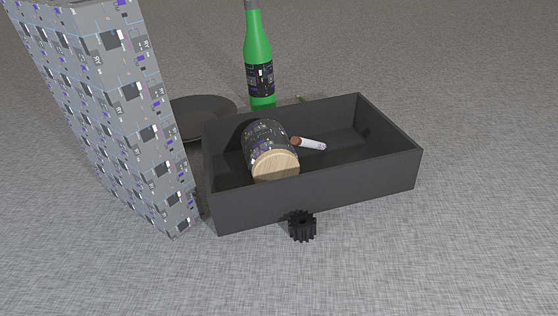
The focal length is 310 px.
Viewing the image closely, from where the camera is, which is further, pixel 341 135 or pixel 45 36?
pixel 341 135

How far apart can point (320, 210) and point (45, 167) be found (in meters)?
0.531

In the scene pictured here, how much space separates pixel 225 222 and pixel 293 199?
0.097 meters

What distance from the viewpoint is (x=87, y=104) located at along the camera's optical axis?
0.346 metres

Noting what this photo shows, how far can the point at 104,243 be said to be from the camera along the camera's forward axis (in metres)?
0.430

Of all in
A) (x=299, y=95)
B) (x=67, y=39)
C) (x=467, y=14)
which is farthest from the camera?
(x=467, y=14)

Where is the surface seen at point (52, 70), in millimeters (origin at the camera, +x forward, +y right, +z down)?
(360, -265, -102)

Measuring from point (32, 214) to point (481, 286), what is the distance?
63.7 centimetres

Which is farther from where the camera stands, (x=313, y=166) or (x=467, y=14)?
(x=467, y=14)

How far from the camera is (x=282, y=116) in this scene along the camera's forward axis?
56.6 cm

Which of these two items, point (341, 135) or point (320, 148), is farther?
point (341, 135)

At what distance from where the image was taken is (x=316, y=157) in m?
0.547

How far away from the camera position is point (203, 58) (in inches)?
40.75

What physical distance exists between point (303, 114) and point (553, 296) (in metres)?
0.417

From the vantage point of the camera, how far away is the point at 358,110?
588 mm

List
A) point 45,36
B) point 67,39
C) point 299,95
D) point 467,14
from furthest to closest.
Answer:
point 467,14 → point 299,95 → point 45,36 → point 67,39

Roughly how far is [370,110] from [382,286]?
0.300m

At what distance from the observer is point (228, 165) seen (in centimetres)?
54.7

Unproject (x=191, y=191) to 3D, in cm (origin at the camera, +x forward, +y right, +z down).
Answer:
(42.1, -12.0, 4.5)

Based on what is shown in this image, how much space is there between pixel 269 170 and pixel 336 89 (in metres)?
0.402

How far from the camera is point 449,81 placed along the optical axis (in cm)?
75.7

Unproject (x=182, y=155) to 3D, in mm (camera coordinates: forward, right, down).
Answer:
(388, -122, -4)

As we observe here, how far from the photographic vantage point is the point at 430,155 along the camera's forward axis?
532mm
